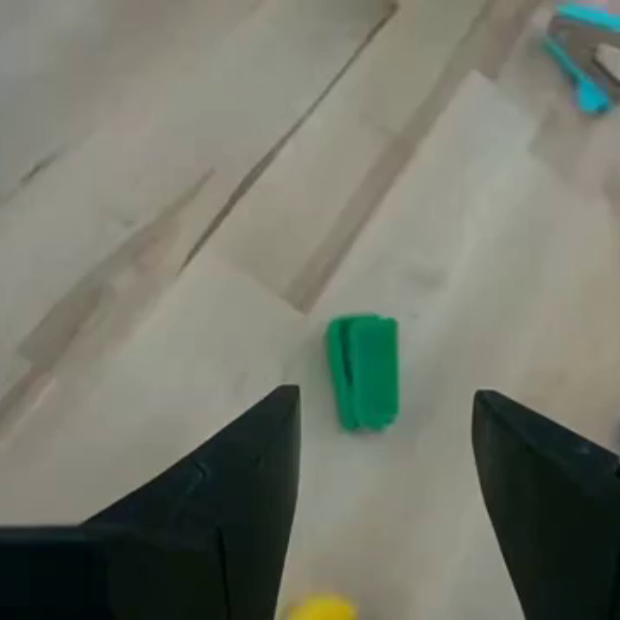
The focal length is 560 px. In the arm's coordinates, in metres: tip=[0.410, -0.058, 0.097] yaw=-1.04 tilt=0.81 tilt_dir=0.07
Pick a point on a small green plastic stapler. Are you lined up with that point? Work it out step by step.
Small green plastic stapler: at (365, 369)
Spot straight below the gripper: (261, 459)
Offset right in the image ≈ 0.029 m
Offset up in the image ≈ 0.028 m
Image right, in the arm's axes = (cos(yaw), sin(yaw)) = (cos(-1.04), sin(-1.04)) = (0.506, -0.862)
Image up, in the arm's axes = (-sin(yaw), cos(yaw)) = (0.862, 0.506)
Move = offset right * image right + offset up * image up = 0.029 * (0.506, -0.862) + 0.028 * (0.862, 0.506) = (0.039, -0.011) m
New position = tip + move = (0.410, -0.058) + (0.039, -0.011) = (0.449, -0.069) m
Length of the move = sqrt(0.039^2 + (-0.011)^2) = 0.041 m
Lined up (within 0.02 m)? 0.041 >= 0.02, so no
